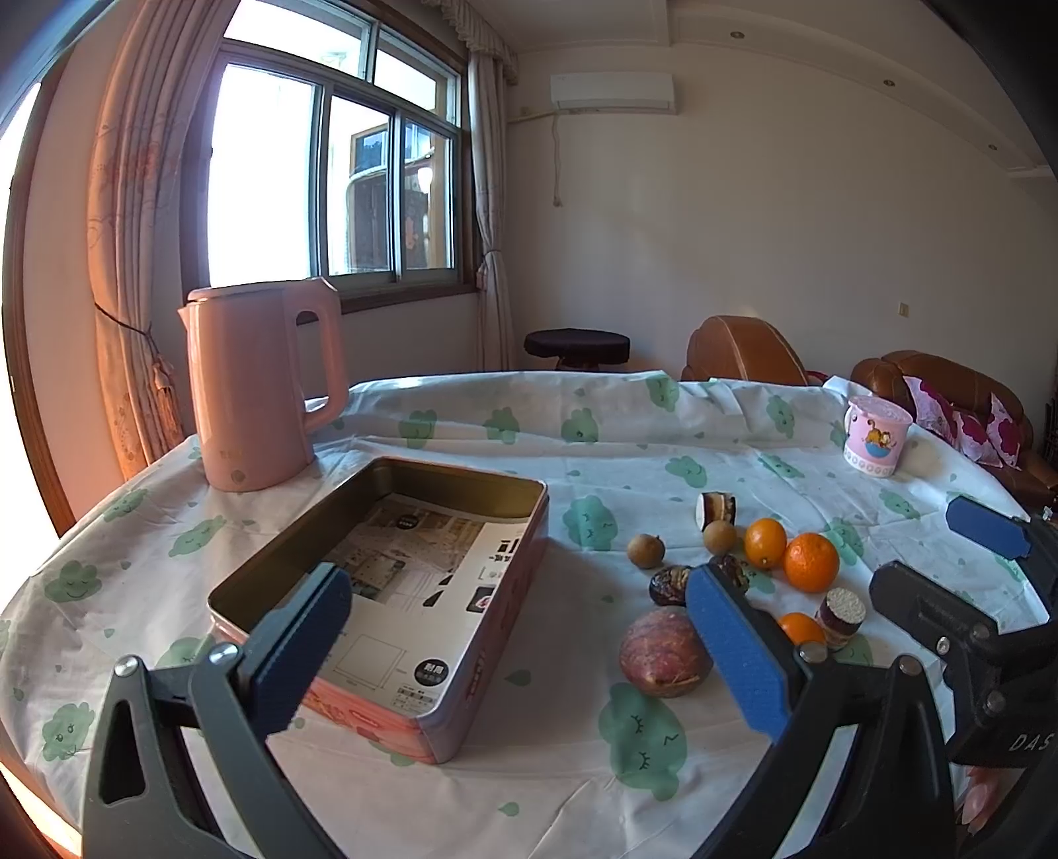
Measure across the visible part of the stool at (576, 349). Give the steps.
Real size ≈ 57.1 cm
Edges: (524, 345), (629, 353)
Apparent size = √((629 − 524)² + (353 − 345)²) = 105 px
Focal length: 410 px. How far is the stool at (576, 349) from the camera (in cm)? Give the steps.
Depth = focal length × real size ÷ apparent size = 410 × 57.1 ÷ 105 = 223.0 cm
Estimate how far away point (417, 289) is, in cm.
175.8
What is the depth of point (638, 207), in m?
2.096
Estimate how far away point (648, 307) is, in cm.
232.8
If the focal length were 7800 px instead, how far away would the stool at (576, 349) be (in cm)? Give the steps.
Depth = focal length × real size ÷ apparent size = 7800 × 57.1 ÷ 105 = 4241.7 cm
